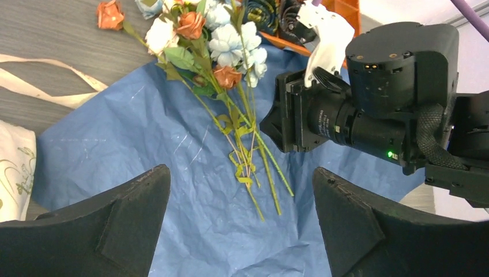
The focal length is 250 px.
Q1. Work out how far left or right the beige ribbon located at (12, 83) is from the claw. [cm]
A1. 31.0 to the left

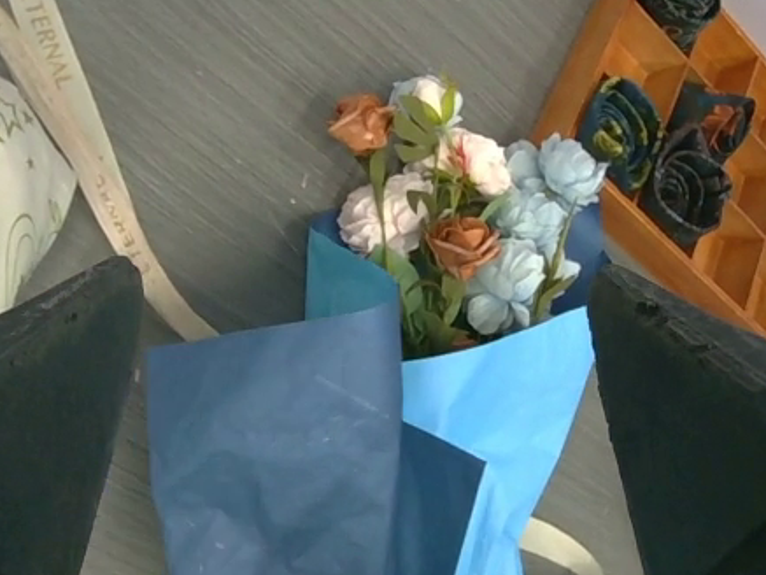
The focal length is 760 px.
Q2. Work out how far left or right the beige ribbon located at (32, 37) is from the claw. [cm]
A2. 19.9 to the left

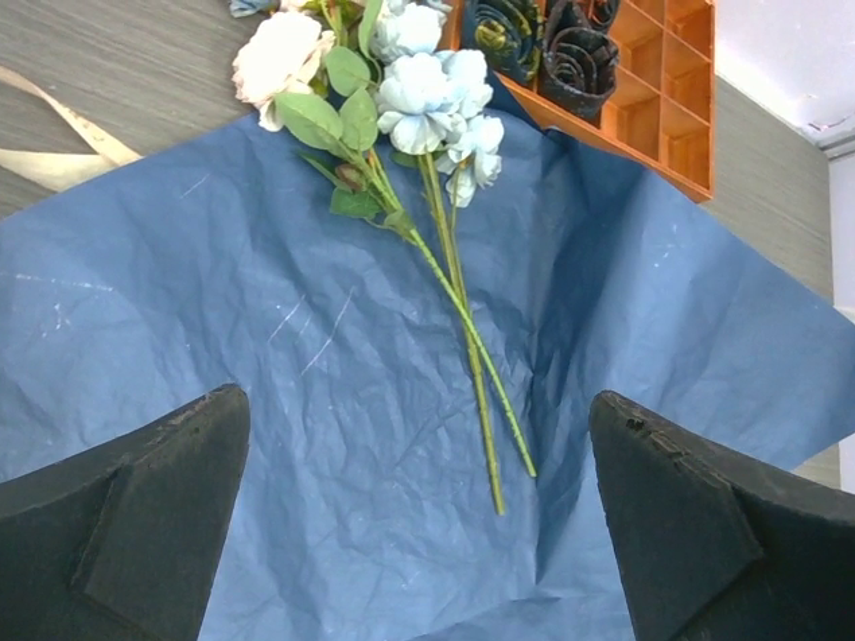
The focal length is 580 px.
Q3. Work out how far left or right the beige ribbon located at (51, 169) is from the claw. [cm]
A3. 22.2 to the left

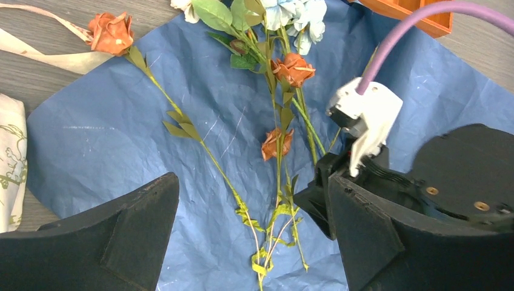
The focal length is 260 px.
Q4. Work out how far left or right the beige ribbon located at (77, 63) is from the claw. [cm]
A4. 19.6 to the left

